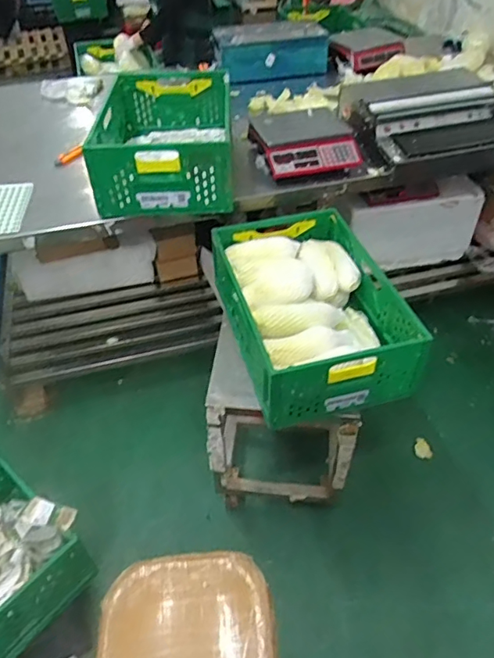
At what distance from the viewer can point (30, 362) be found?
1.908 m

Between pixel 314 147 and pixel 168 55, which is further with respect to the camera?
pixel 168 55

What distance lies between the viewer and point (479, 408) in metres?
1.760

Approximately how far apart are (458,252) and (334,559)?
1176 mm

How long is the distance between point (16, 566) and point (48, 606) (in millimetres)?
123

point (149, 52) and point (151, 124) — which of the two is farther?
point (149, 52)

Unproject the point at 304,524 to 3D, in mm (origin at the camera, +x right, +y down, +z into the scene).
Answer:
(175, 596, 1555)

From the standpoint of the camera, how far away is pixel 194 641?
3.004 ft

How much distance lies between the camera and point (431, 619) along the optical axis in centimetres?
141.8

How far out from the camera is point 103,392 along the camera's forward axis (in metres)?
2.088

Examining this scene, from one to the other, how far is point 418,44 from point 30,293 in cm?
186.9

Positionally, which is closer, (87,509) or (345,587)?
(345,587)

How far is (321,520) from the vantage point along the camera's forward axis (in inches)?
60.85

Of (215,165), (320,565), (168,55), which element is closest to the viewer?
(215,165)

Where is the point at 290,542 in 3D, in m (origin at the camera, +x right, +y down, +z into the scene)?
(0.131, 0.647, 1.548)

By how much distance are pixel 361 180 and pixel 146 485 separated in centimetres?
131.8

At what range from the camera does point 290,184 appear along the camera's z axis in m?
1.575

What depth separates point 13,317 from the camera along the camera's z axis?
6.816 feet

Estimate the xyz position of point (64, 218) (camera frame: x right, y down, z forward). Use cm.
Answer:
(-64.7, -39.2, 181.1)

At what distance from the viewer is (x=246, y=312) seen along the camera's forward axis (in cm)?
122.9

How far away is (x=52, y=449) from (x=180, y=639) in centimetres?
126.2

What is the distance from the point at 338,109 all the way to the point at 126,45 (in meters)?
1.338

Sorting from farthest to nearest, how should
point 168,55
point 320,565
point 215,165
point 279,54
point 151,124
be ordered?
point 168,55
point 279,54
point 151,124
point 320,565
point 215,165
